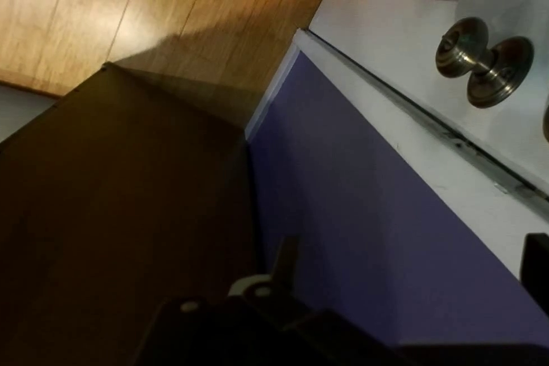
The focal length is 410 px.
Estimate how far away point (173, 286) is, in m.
0.532
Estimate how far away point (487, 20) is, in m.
0.420
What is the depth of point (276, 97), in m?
1.073
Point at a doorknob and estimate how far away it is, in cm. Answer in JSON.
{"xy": [497, 65], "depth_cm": 35.5}
